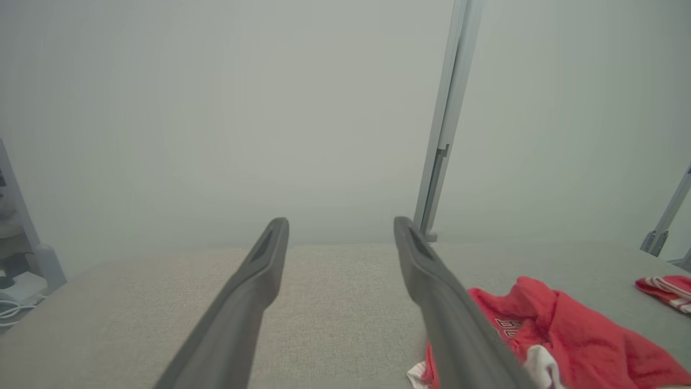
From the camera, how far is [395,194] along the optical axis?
2.396ft

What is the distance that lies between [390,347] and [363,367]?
0.04 meters

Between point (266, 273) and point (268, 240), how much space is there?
0.02 meters

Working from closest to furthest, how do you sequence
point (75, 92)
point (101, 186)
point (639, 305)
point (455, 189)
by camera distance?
point (639, 305)
point (75, 92)
point (101, 186)
point (455, 189)

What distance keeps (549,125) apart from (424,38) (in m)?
0.44

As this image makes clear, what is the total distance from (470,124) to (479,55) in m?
0.16

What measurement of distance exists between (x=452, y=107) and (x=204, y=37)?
0.59 m

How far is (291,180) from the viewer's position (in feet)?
2.16

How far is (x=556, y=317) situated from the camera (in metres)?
0.23

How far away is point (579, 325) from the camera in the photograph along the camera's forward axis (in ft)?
0.70

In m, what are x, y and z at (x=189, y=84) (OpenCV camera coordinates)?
(-0.326, -0.257, 0.538)

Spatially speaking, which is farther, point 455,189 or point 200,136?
point 455,189

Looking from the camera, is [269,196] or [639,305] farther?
[269,196]

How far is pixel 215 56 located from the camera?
0.53 metres

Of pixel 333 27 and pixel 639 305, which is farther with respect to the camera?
pixel 333 27

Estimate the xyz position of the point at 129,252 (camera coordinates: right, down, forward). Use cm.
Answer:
(-54.3, 11.3, 64.5)

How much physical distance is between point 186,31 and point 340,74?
31.7 cm

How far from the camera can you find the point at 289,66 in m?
0.56

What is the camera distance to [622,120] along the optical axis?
29.46 inches

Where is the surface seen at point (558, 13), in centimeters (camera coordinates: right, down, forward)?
(52.0, -47.6, 61.2)

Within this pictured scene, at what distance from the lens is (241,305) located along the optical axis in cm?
6.9

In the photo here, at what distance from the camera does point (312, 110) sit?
1.996ft

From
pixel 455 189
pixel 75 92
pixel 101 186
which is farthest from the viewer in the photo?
pixel 455 189
